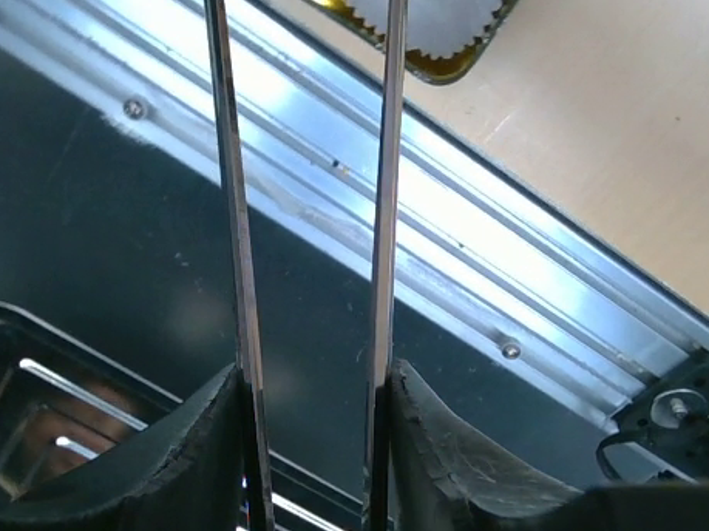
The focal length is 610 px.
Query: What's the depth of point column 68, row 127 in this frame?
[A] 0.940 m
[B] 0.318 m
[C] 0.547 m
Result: [B] 0.318 m
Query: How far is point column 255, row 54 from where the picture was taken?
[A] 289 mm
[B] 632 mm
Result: [A] 289 mm
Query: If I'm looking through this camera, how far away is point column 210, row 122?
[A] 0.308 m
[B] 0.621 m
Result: [A] 0.308 m
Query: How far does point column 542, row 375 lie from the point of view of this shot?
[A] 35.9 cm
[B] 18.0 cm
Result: [A] 35.9 cm
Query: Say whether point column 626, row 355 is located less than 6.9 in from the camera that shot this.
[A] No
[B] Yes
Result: [A] No
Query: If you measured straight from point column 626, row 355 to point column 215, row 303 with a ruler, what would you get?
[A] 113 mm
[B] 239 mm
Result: [B] 239 mm
